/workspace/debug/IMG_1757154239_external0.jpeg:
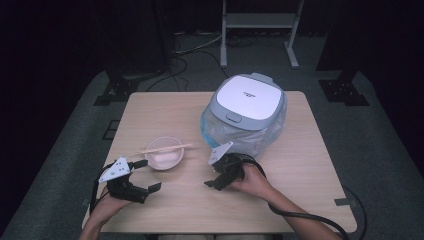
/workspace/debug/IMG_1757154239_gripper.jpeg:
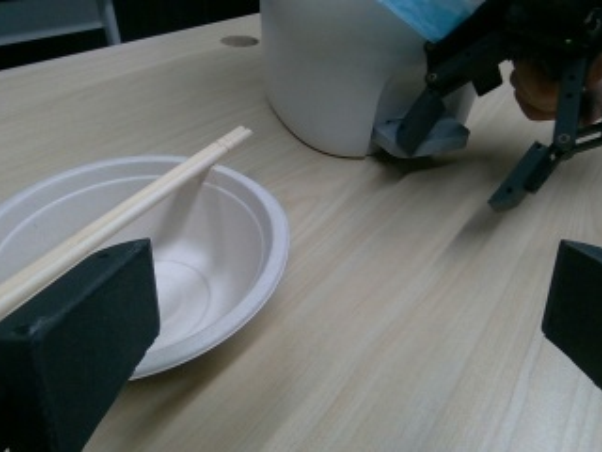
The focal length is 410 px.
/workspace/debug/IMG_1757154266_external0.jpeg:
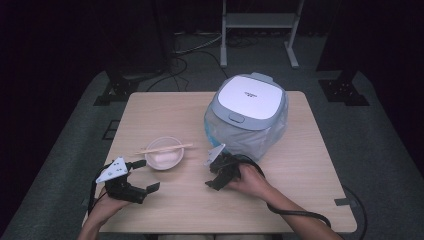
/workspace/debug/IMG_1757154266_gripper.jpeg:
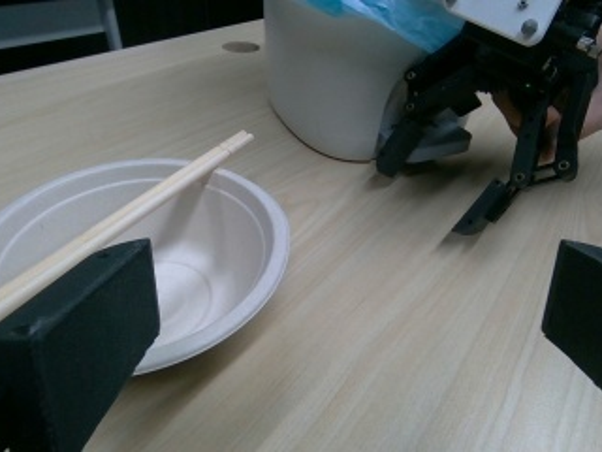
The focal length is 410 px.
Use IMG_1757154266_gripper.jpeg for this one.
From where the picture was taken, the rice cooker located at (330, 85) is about 0.305 m away.
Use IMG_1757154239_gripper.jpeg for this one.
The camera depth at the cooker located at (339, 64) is 0.292 m.
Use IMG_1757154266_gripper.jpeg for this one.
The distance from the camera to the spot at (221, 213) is 0.227 m.
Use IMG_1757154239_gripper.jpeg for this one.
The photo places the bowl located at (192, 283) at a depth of 0.218 m.
